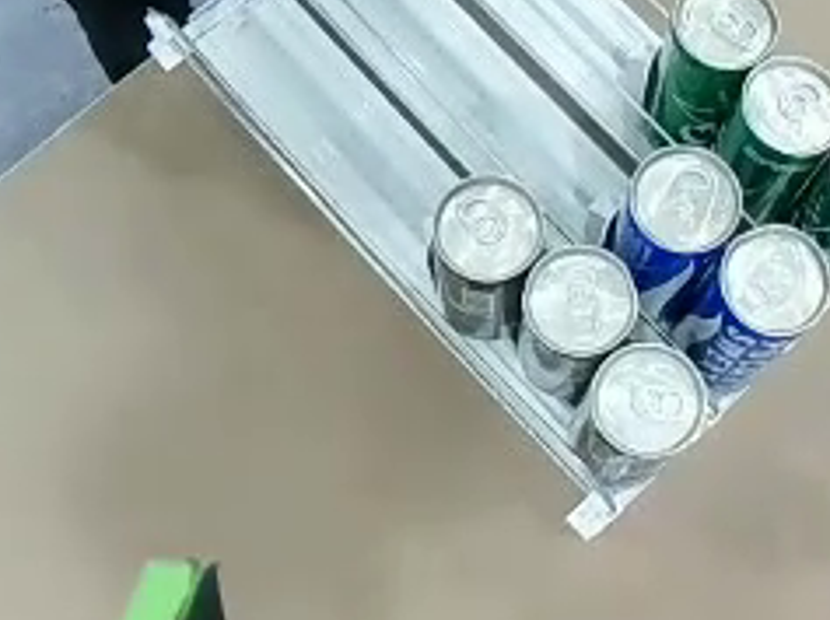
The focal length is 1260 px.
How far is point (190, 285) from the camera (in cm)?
67.9
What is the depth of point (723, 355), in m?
0.596
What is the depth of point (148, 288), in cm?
67.6
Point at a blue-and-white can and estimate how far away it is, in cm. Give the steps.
Position in the image: (765, 295)
Edge pixels: (719, 272), (791, 344)
Size in the image = √((791 - 719)² + (344 - 272)²) = 102 px
Actual size ≈ 4.5 cm
Distance = focal length · actual size / size in the image = 1260 · 4.5 / 102 = 55.6 cm
